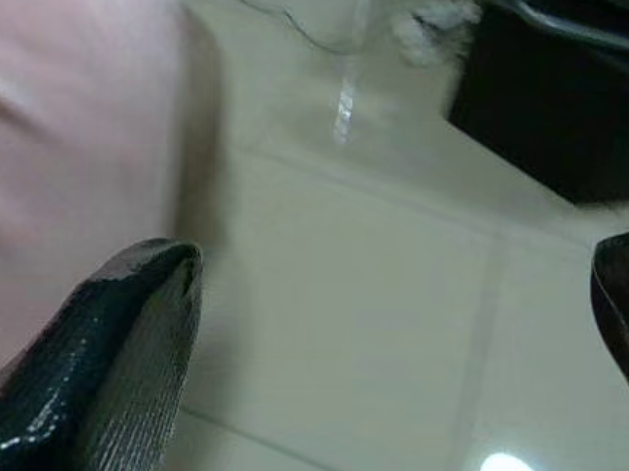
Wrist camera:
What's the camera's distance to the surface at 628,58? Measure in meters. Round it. 1.03 meters
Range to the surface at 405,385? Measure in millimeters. 919 millimeters
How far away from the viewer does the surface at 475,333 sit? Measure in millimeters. 987 millimeters
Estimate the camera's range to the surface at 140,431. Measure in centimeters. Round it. 8 centimeters
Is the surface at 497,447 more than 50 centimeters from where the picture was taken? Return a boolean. True
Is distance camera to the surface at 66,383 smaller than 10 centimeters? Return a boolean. True
